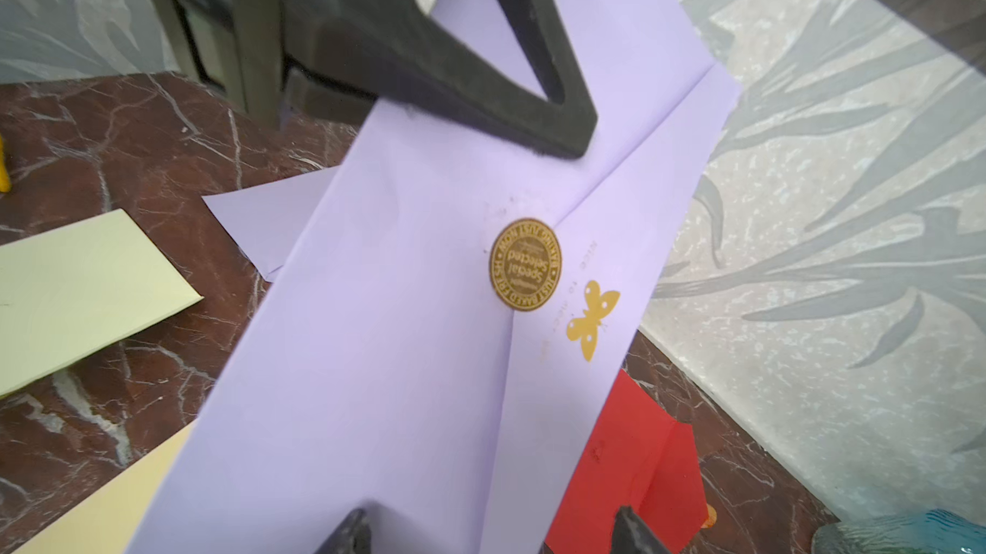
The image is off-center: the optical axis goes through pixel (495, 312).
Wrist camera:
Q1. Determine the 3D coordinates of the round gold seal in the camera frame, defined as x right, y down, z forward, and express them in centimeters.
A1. (0.7, -1.2, 10.9)

